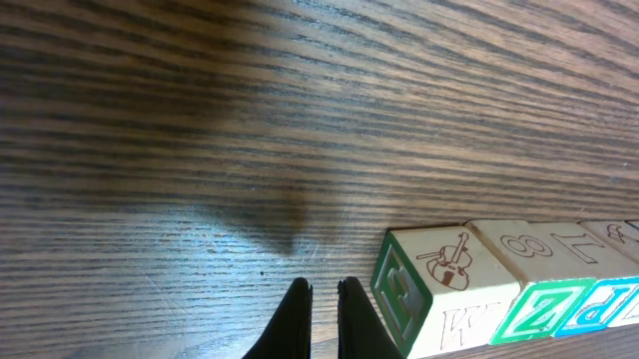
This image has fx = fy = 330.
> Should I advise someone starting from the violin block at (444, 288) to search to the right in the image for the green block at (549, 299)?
Yes.
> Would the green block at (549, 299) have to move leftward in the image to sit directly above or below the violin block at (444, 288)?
Yes.
